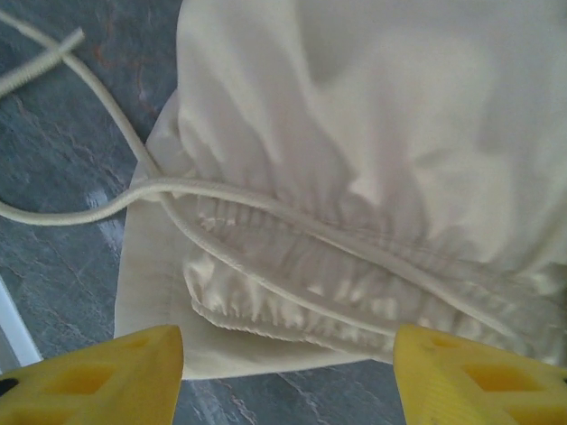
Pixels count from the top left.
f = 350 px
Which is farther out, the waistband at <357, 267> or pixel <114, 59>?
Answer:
Pixel <114, 59> is the farther one.
